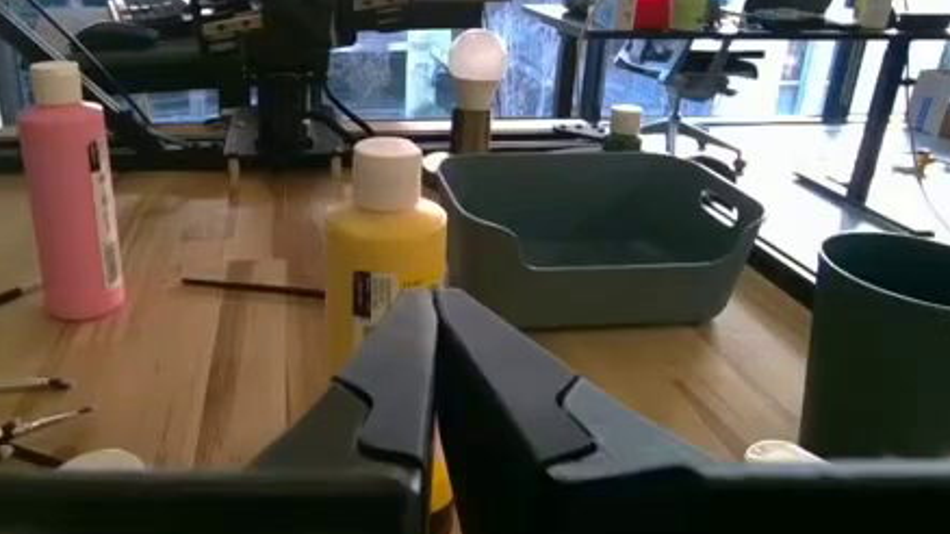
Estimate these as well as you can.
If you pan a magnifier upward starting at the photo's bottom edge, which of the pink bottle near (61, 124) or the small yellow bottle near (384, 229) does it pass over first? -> The small yellow bottle.
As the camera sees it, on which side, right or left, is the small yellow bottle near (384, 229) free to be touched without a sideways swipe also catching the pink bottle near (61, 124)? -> Right.
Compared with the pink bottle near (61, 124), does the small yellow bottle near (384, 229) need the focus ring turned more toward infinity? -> No.
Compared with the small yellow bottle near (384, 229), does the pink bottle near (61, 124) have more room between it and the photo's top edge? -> No.
